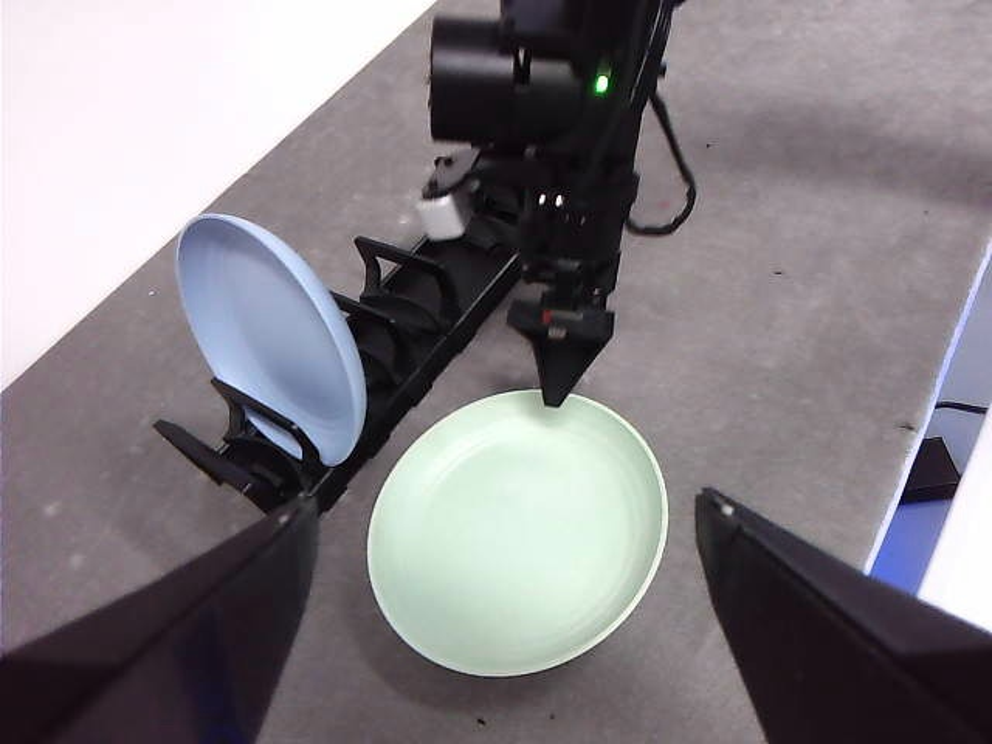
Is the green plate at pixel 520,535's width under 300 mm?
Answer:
Yes.
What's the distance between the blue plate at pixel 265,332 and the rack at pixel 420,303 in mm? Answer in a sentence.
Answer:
The direct distance between the blue plate at pixel 265,332 and the rack works out to 138 mm.
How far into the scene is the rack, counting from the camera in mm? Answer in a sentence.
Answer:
The rack appears at a camera distance of 624 mm.
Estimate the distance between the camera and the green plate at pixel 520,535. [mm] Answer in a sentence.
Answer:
The z-distance from the camera to the green plate at pixel 520,535 is 473 mm.
